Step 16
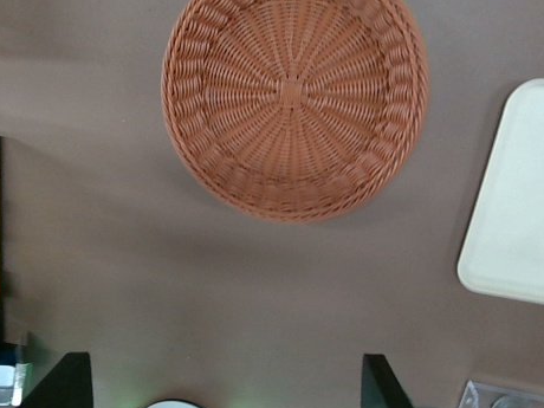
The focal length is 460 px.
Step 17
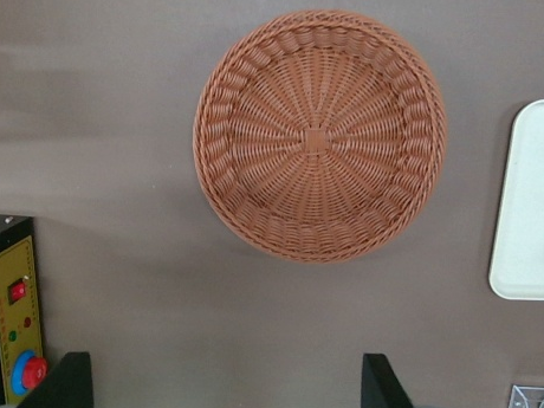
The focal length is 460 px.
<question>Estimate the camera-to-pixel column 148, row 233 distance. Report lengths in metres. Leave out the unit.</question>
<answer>0.628</answer>
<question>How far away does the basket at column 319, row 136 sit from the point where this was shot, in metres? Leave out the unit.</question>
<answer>0.573</answer>
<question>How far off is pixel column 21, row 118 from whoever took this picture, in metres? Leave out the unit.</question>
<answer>0.595</answer>
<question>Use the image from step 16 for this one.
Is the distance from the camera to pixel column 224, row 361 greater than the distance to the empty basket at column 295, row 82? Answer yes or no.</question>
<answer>yes</answer>
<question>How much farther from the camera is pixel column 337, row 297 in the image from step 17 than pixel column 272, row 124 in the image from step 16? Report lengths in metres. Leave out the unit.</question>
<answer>0.085</answer>
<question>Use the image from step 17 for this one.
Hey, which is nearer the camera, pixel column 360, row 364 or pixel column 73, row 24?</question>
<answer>pixel column 73, row 24</answer>
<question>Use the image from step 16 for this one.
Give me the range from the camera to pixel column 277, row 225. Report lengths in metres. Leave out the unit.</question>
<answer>0.608</answer>
